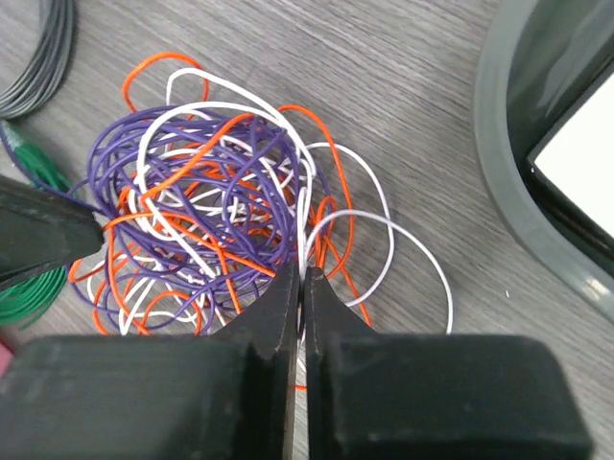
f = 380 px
Tell me how far into the scene the spot at 580,33 sits, measured from the camera. In centimetres, please. Roughly is fine. Answer: Approximately 13cm
Which one is closer to the lens, the spot at 68,314 or the spot at 390,189, in this image? Answer: The spot at 390,189
In this image, is the spot at 300,48 over 10cm away from the camera? Answer: Yes
